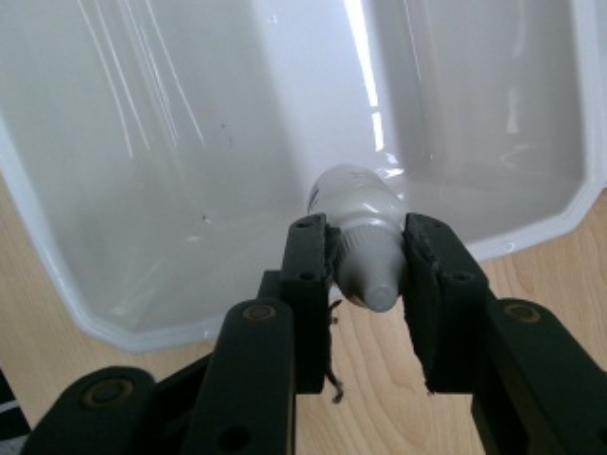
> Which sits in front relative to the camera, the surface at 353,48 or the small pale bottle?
small pale bottle
